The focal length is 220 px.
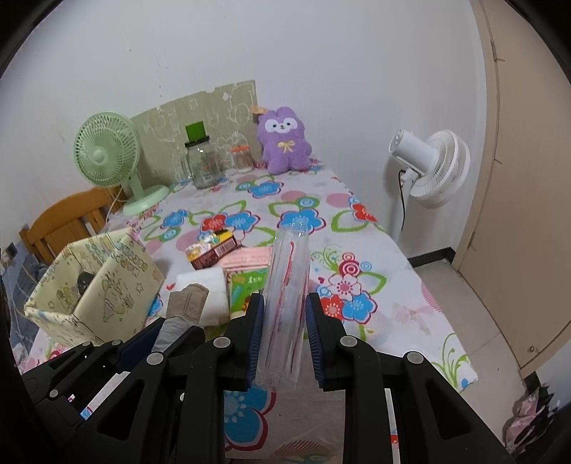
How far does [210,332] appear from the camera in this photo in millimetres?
216

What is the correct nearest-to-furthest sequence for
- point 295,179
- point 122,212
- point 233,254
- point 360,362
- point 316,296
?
point 360,362 → point 316,296 → point 233,254 → point 295,179 → point 122,212

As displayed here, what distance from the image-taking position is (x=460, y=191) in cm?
82.4

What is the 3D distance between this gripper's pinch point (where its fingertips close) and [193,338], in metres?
0.063

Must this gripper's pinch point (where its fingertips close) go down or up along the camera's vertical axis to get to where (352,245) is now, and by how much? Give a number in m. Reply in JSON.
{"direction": "up", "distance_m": 0.035}

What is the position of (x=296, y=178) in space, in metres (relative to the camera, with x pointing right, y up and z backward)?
(0.031, 0.162, -0.525)

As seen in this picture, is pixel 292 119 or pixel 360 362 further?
pixel 292 119

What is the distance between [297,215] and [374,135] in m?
0.536

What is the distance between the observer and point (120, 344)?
3.94 inches

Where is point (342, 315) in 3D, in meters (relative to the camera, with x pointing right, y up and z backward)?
(0.062, -0.074, -0.217)

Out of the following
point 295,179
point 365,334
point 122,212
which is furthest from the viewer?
point 122,212

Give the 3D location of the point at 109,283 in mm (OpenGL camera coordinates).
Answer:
(-189, -42, -181)

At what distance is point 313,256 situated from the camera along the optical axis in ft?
0.971

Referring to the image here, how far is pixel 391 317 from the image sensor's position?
20.3 centimetres

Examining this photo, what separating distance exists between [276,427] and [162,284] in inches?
9.89

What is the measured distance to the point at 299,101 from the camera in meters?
0.583

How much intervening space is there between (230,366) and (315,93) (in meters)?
0.733

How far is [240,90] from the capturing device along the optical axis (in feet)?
1.775

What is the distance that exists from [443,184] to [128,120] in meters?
0.859

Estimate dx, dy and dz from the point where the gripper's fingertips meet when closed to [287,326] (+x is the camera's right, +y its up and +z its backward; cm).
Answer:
(0.1, -0.5, 2.2)

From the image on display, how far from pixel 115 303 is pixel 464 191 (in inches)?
52.56

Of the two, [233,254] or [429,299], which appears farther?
[233,254]

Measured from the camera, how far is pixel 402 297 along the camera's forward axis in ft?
0.718

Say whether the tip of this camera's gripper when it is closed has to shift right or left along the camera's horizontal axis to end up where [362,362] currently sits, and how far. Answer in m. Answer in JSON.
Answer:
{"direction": "right", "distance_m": 0.026}

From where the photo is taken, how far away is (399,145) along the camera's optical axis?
1.785 feet

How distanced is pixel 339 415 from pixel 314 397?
2.9 centimetres

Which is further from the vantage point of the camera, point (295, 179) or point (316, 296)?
point (295, 179)
